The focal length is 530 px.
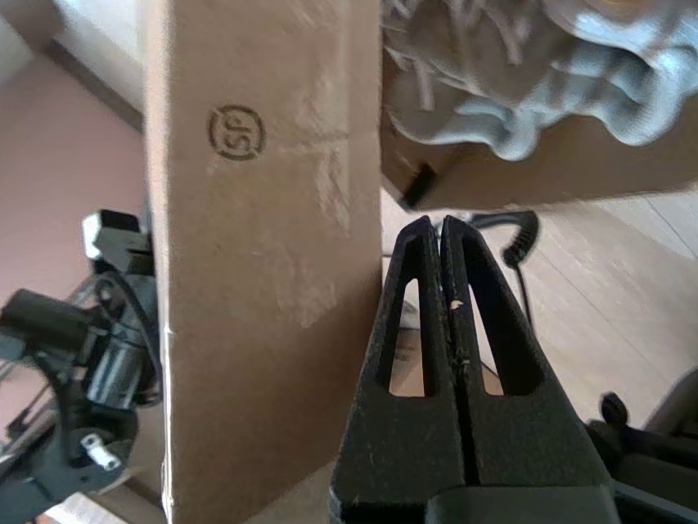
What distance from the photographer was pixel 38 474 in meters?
0.50

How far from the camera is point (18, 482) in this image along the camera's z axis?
50.6cm

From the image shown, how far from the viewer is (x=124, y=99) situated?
127.4 centimetres

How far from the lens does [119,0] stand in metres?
0.85

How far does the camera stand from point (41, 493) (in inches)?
19.93

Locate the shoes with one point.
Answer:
(523, 60)

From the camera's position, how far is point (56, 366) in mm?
459

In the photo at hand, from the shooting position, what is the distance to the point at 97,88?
1.26 meters
